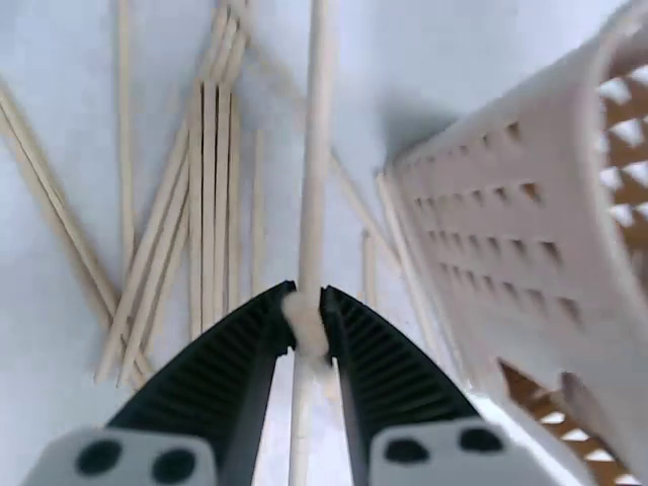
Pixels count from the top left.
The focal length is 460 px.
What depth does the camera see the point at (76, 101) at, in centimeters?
21.7cm
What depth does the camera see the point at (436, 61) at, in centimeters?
24.1cm
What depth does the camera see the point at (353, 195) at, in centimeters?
23.8cm
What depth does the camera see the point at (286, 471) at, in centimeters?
23.7cm
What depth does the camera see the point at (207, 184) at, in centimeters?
22.3cm
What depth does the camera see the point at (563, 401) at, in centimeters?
15.7cm
